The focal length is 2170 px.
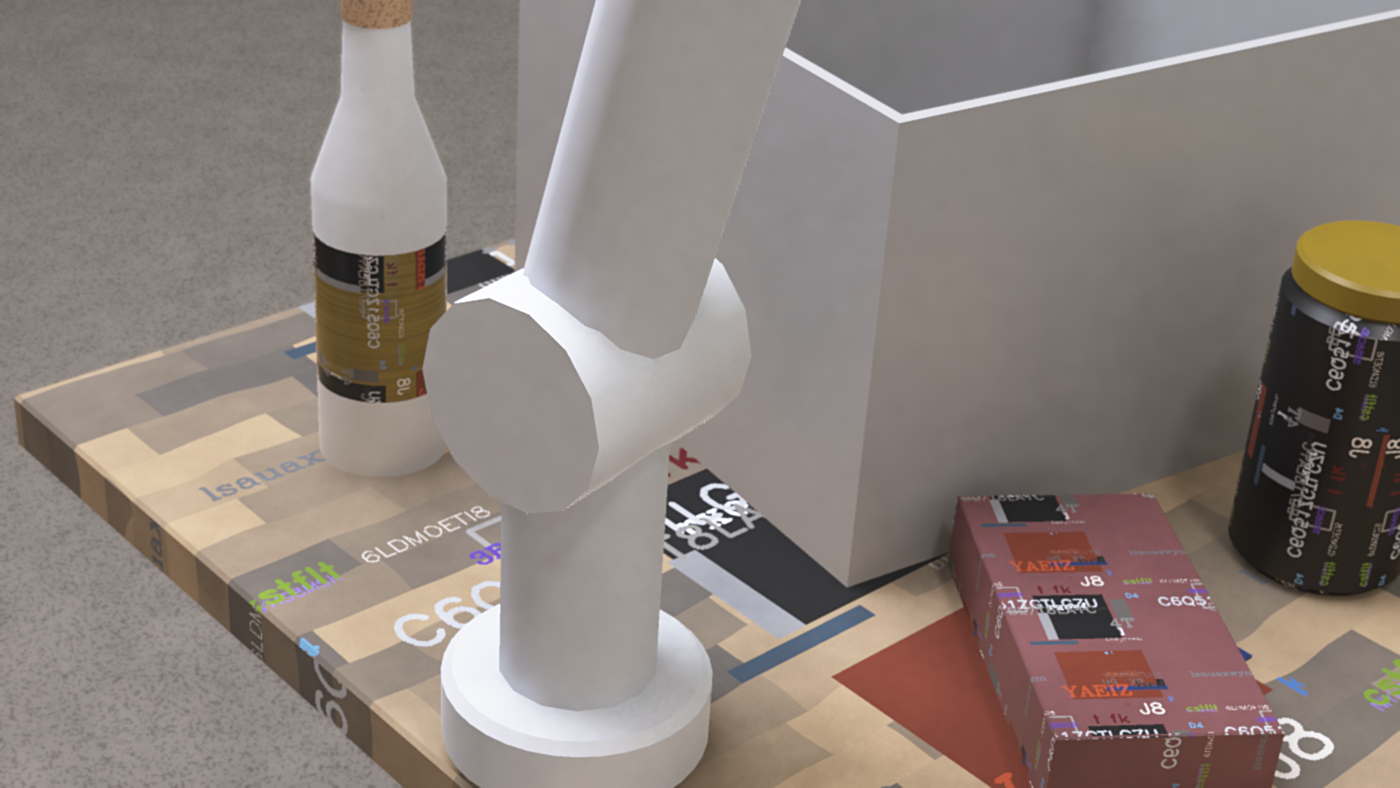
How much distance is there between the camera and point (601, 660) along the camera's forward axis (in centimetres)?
80.3

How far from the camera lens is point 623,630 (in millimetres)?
800

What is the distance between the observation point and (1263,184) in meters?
0.99

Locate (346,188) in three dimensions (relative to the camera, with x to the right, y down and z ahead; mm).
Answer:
(-153, -89, 941)

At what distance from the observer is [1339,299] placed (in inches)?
35.57

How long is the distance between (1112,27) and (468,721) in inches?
26.85

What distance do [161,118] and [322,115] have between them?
230mm

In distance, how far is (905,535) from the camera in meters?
0.96

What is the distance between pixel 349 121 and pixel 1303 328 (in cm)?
41.7

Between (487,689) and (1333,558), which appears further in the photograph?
(1333,558)

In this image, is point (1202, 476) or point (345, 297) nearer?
point (345, 297)

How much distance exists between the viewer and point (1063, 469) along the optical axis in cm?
100.2

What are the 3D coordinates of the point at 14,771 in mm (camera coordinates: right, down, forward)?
(-599, 330, 1899)

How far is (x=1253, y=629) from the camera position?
3.098 feet

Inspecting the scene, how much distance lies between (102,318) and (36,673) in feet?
2.30

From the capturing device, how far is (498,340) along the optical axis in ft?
2.40

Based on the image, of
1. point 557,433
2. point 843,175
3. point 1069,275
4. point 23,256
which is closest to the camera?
point 557,433
